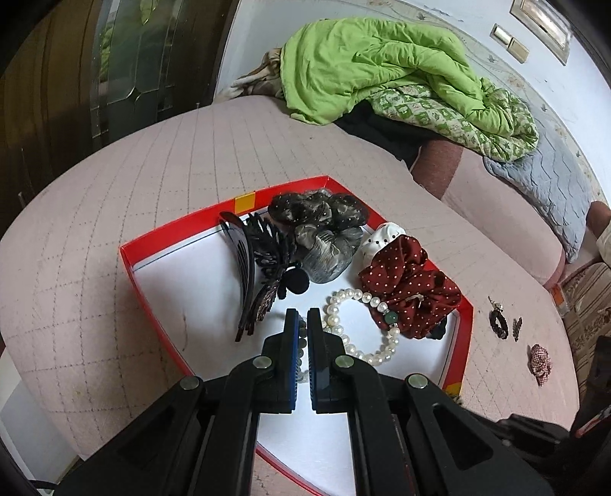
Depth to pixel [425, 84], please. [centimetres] 48.9 centimetres
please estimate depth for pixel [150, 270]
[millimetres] 156 millimetres
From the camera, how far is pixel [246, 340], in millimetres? 150 millimetres
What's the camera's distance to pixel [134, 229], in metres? 0.179 metres
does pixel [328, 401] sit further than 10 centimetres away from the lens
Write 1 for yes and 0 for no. 0
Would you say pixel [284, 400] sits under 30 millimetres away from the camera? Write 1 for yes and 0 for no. 0
